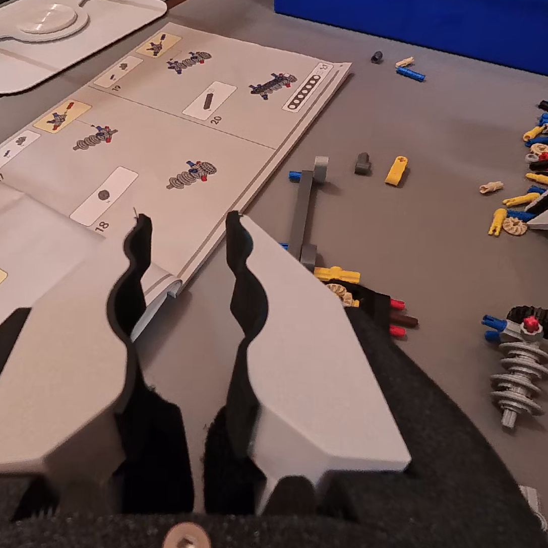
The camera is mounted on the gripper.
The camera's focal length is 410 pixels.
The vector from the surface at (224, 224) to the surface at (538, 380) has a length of 0.17 metres.
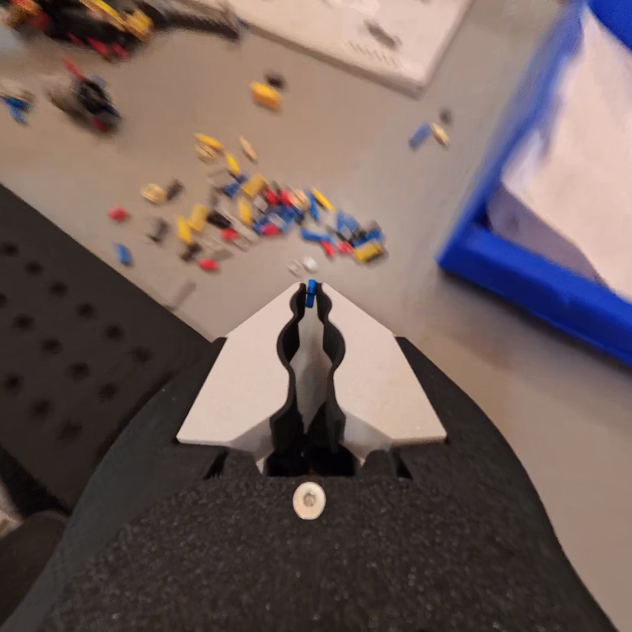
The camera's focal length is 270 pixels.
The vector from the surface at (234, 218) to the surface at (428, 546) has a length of 0.20 metres.
